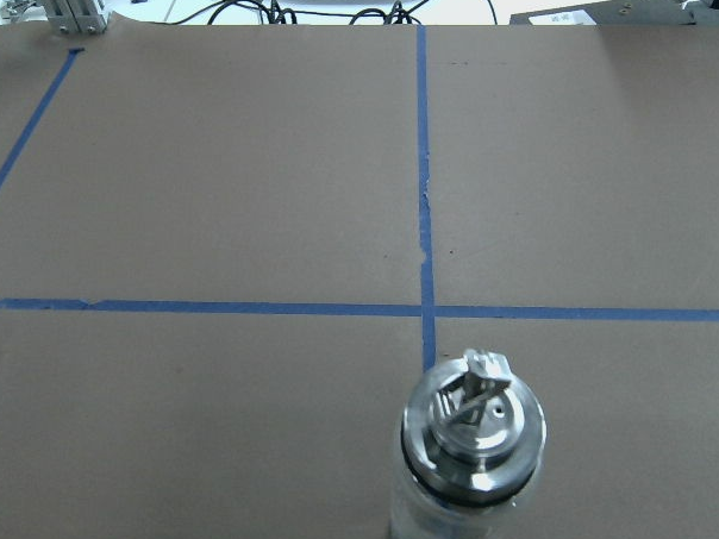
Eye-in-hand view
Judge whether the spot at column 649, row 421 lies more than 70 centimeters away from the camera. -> no
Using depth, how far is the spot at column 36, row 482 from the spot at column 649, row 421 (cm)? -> The distance is about 40.3 centimeters.
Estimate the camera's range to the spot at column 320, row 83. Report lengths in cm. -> Estimated at 59.4 centimeters.
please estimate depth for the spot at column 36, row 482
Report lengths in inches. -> The depth is 13.9 inches.
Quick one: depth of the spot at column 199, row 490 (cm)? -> The depth is 34.8 centimeters.
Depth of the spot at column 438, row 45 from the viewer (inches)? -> Maybe 24.8 inches.
